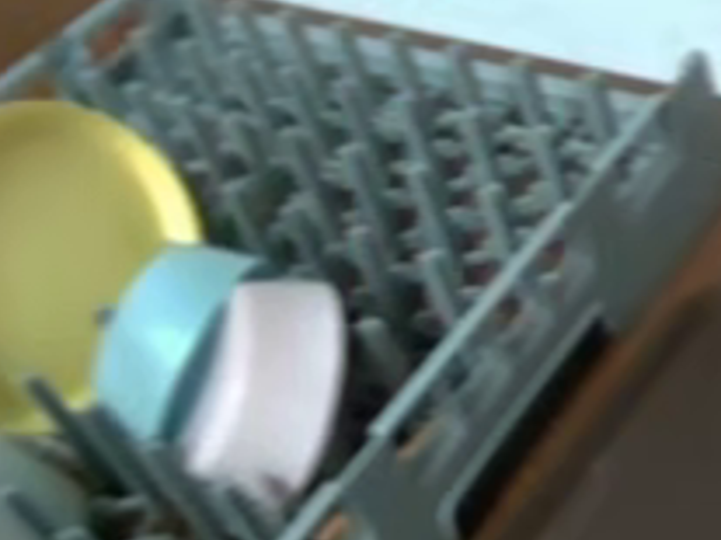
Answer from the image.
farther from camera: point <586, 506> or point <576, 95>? point <576, 95>
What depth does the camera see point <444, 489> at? about 54.5 centimetres
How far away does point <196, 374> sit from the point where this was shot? about 56.6 centimetres
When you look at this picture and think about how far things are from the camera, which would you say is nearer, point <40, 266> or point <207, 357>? point <207, 357>
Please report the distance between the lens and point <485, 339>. about 55.7 centimetres
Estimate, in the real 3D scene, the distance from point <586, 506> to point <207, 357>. about 20.0 centimetres
